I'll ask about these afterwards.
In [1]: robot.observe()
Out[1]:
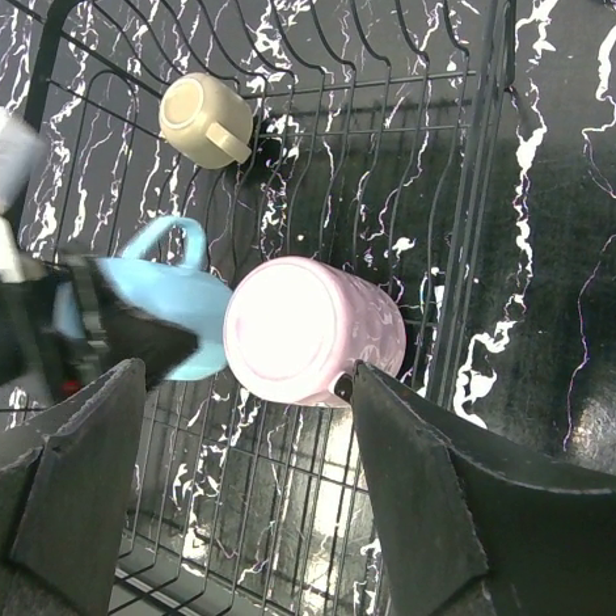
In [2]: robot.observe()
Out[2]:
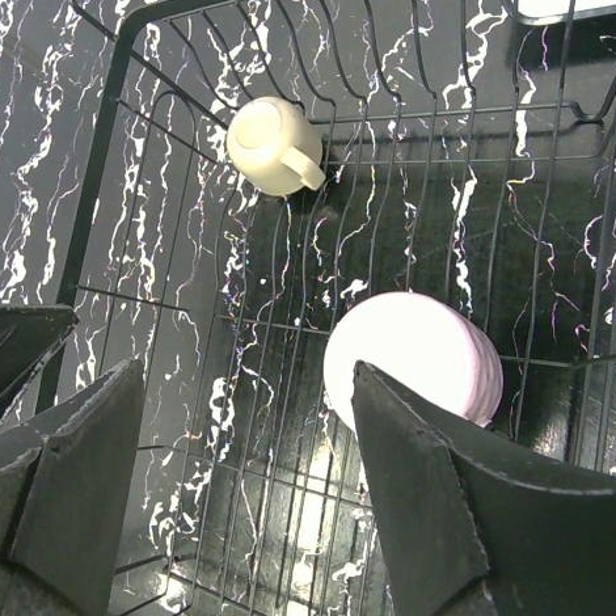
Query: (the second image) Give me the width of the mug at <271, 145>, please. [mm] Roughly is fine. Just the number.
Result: 61
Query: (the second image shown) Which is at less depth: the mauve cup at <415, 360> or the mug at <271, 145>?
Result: mauve cup
